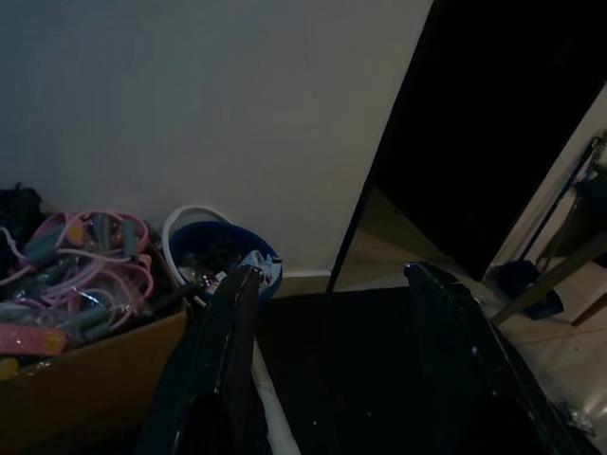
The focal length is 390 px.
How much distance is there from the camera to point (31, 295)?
62.2 cm

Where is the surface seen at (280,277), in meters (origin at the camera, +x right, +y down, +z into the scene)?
(-0.062, 0.119, 0.897)

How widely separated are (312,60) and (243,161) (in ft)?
0.900

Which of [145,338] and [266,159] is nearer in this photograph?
[145,338]

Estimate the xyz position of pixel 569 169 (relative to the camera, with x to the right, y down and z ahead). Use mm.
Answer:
(988, -215, 1433)

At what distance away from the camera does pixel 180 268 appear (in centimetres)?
87.9

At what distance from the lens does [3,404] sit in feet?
1.671

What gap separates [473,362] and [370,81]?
935mm

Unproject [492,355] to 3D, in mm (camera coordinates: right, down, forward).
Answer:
(35, 24, 71)

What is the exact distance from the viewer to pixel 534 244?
5.284ft

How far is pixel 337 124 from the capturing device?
948 millimetres

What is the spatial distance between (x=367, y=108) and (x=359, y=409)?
739 millimetres

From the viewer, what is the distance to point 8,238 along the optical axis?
0.650 meters

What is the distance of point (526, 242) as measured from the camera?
1601 mm

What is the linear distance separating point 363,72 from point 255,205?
16.36 inches

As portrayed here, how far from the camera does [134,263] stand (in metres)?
0.730

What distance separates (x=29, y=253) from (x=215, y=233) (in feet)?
1.244

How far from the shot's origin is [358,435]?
87.0 centimetres

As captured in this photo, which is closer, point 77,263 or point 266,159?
point 77,263

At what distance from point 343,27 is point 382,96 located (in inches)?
7.87

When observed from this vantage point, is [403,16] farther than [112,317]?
Yes
